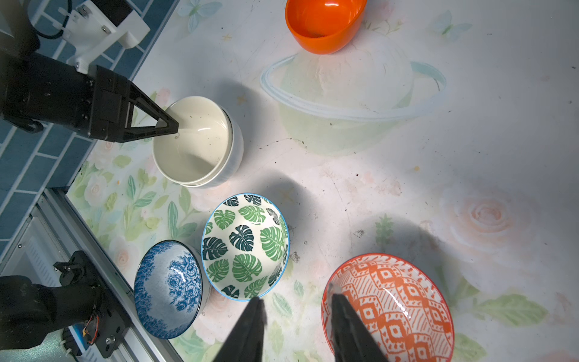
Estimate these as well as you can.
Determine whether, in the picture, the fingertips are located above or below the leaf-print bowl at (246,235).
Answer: below
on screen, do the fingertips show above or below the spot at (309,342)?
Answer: above
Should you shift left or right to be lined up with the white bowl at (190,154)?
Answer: left
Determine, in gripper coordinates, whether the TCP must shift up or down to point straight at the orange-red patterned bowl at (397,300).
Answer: down
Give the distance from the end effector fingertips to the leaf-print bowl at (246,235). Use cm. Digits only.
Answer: 21.7
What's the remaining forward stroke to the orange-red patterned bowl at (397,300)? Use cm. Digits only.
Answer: 9.4
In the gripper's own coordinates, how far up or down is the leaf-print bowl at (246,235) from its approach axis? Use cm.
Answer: down by 10.7
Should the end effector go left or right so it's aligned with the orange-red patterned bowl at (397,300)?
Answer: right
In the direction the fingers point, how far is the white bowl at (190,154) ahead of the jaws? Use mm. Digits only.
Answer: 234
